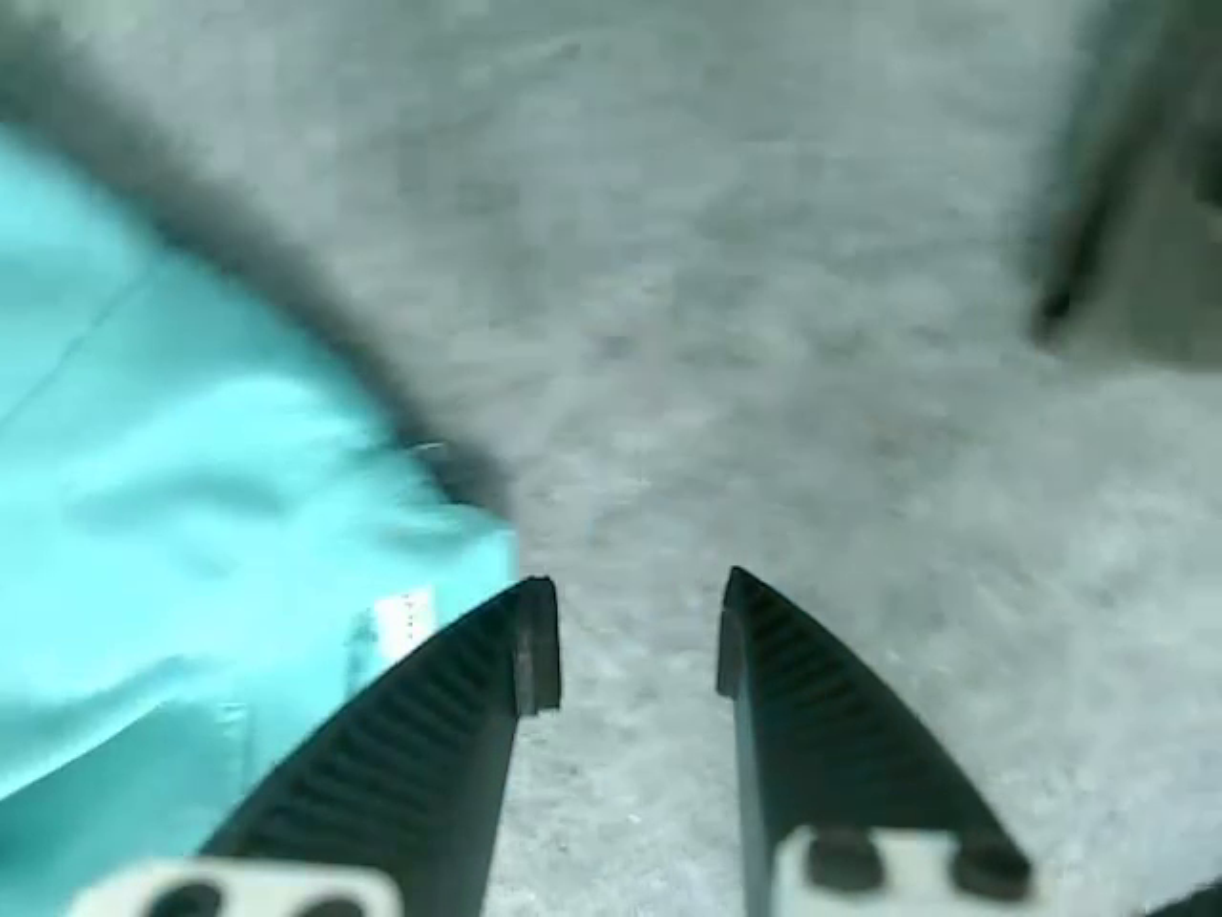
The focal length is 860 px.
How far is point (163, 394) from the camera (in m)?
0.13
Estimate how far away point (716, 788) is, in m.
0.21
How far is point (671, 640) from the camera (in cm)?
19.0
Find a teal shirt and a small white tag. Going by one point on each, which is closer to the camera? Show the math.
Teal shirt: pixel (214, 501), depth ≈ 13.6 cm
Small white tag: pixel (405, 616), depth ≈ 16.7 cm
Compare the depths: 13.6 < 16.7
Closer: teal shirt
